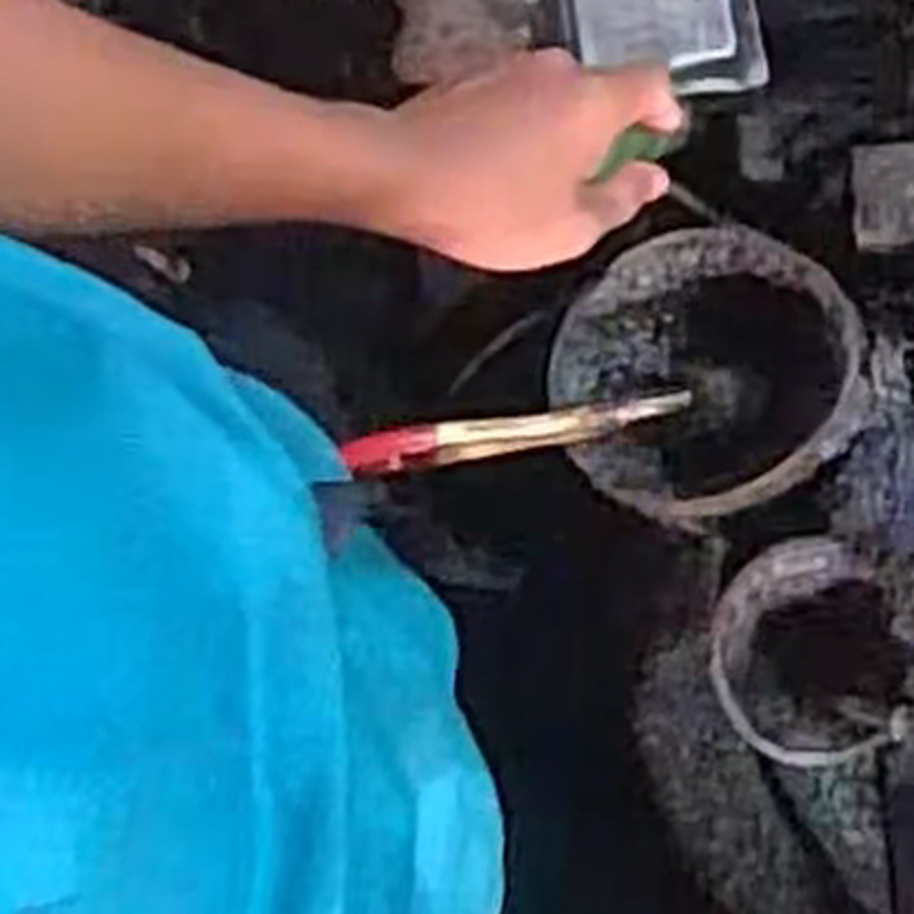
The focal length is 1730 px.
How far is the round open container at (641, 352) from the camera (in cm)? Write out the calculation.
Opposite edges: (545, 378), (871, 380)
Physical span ≈ 13.4 cm
Span in the image = √((871 - 545)² + (380 - 378)²) = 326 px
Depth = focal length · physical span / span in the image = 1730 · 13.4 / 326 = 71.1 cm
